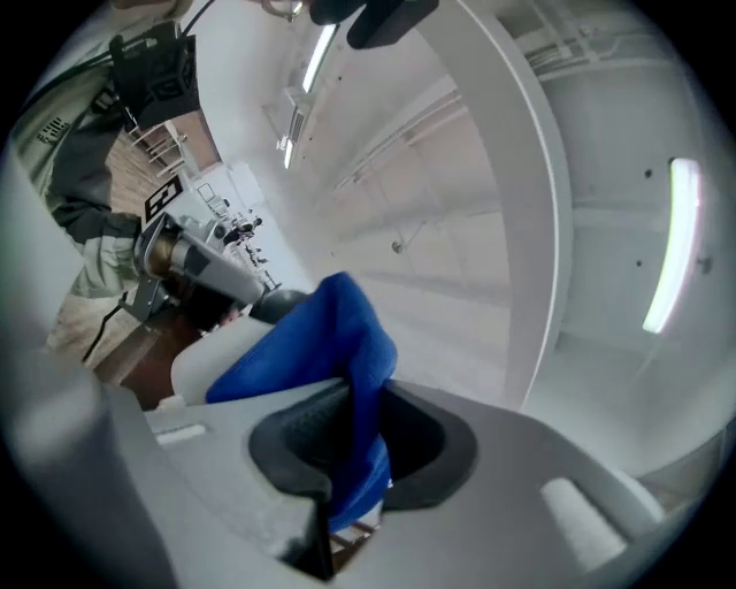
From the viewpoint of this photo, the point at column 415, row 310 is 3.46 m away.
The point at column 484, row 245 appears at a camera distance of 1.89 m.
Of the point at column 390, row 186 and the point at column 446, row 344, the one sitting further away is the point at column 446, row 344.
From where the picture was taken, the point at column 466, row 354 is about 2.93 m away.
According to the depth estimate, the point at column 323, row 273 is 5.42 m from the camera.
